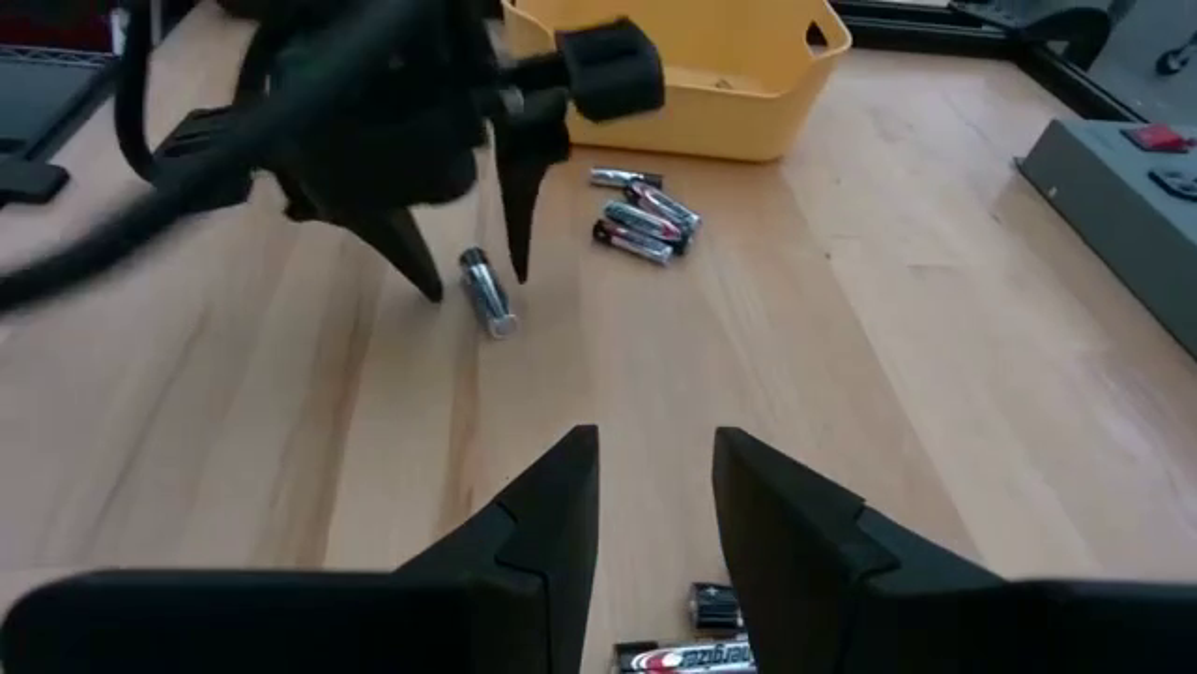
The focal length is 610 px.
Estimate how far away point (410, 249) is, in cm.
25.1
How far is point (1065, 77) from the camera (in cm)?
51.8
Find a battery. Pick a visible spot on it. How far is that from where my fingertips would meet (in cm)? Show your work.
Where the fingertips would meet: pixel (661, 444), depth ≈ 10.9 cm
Battery: pixel (612, 234), depth ≈ 31.5 cm
Forward = object depth − fingertip depth = 31.5 − 10.9 = 20.6 cm
Right of the fingertips ≈ -0.5 cm
Down from the fingertips ≈ -7.3 cm
Distance = √(forward² + right² + down²) = √(20.6² + (-0.5)² + (-7.3)²) = 21.9 cm
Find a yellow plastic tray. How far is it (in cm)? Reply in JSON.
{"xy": [745, 72], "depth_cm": 44.9}
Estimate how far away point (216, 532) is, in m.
0.197
